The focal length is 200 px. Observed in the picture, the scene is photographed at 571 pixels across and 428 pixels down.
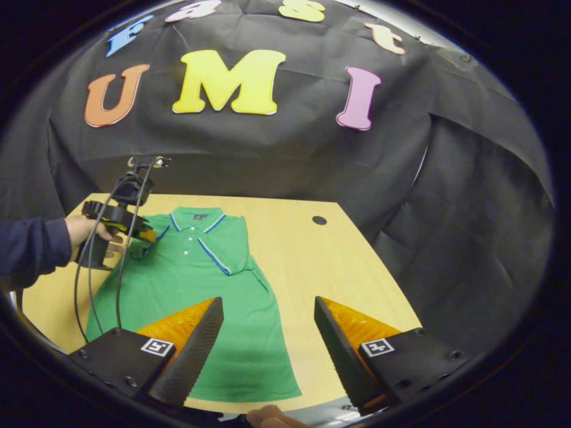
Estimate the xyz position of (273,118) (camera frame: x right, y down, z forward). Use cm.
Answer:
(-3.4, -36.9, 57.5)

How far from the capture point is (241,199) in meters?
0.732

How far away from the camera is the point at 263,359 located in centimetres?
22.8

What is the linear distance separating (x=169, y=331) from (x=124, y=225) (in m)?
0.262

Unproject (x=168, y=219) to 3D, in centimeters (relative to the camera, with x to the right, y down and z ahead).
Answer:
(-36.8, 1.6, 51.9)

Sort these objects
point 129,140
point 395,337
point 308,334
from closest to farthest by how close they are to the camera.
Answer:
point 395,337 → point 308,334 → point 129,140

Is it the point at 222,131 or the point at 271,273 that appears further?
the point at 222,131

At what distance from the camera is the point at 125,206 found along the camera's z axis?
25.6 centimetres

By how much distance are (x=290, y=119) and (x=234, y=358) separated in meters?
0.745

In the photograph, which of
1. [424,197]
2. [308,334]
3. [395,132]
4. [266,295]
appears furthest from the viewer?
[424,197]

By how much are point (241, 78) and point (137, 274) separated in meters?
0.719

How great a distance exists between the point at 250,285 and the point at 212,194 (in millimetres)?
469

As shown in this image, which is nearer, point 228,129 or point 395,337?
point 395,337

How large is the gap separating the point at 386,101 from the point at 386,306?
811 mm

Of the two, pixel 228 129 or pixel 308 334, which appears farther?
pixel 228 129

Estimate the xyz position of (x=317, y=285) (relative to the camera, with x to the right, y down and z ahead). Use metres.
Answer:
(0.077, 0.186, 0.412)

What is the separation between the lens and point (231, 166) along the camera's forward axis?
2.120 ft

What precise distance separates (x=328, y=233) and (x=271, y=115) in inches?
19.34

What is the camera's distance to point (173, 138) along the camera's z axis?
1.747ft

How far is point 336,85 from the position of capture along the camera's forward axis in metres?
0.526

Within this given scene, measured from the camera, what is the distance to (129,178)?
0.804 ft

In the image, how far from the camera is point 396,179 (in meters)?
0.766

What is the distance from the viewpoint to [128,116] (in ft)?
1.370
